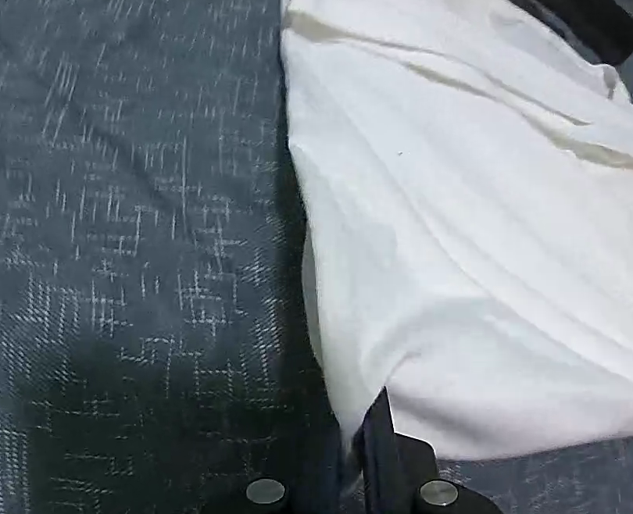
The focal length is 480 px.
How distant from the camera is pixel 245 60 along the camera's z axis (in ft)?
0.706

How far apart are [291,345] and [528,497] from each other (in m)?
0.129

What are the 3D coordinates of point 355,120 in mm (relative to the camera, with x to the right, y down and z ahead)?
(16, -57, 197)

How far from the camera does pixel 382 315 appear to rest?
14.2cm

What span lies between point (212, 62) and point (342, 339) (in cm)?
14.6

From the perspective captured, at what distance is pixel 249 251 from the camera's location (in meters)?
0.178

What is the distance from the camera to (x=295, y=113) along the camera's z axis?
195 mm

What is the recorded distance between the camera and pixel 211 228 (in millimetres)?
176

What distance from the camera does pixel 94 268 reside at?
0.153 metres

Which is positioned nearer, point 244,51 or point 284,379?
point 284,379

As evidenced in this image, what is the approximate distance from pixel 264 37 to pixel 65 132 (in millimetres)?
112

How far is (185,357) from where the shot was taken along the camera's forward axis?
15.4 centimetres

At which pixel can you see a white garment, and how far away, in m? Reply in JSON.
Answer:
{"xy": [488, 237], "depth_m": 0.197}

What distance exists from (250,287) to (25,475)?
0.102 metres

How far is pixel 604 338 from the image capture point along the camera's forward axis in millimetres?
204

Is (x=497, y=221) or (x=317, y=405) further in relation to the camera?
(x=497, y=221)

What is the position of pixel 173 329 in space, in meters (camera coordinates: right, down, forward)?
(-0.048, 0.024, 0.156)

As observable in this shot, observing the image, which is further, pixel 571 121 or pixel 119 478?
pixel 571 121
